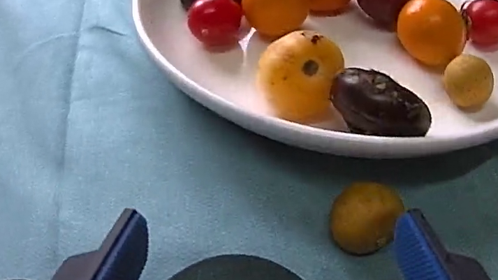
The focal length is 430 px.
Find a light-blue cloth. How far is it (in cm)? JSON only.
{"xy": [61, 64], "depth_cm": 23.1}
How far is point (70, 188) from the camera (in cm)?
17.3
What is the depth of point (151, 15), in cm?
22.4
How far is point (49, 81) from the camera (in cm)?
22.1
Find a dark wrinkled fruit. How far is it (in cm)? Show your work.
Position in the image: (368, 98)
Edge pixels: (332, 97), (429, 110)
Size in the image = √((429 - 332)² + (110 - 97)²) = 98 px
Actual size ≈ 3.8 cm
Depth = focal length × actual size / size in the image = 430 × 3.8 / 98 = 16.7 cm
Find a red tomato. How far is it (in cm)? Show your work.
Position in the image: (213, 17)
Edge pixels: (187, 20), (241, 20)
Size in the image = 241 - 187 = 54 px
Actual size ≈ 2.8 cm
Depth = focal length × actual size / size in the image = 430 × 2.8 / 54 = 22.3 cm
